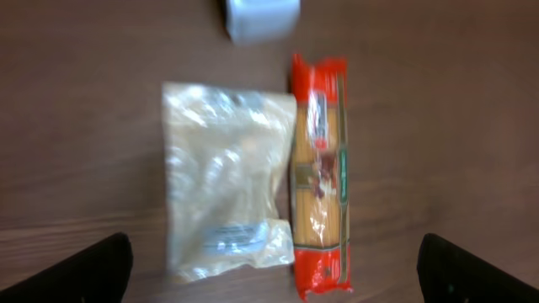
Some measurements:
L/R offset to the long packet at pixel [318, 175] from the tips?
Right 6.0 cm.
please estimate depth for the long packet at pixel [318, 175]
34.2 cm.
